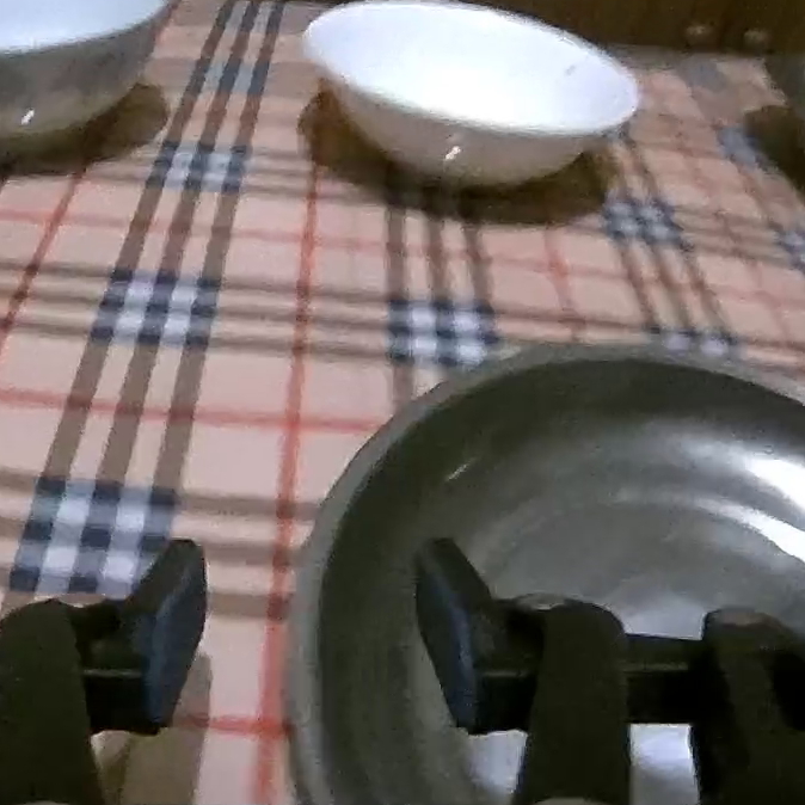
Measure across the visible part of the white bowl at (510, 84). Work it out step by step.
True size: about 13.0 cm
Edge pixels: (313, 61), (620, 127)
Size in the image = sqrt((620 - 313)^2 + (127 - 61)^2) = 314 px
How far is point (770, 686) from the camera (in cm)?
7.8
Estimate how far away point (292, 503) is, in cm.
24.9
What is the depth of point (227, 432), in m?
0.268
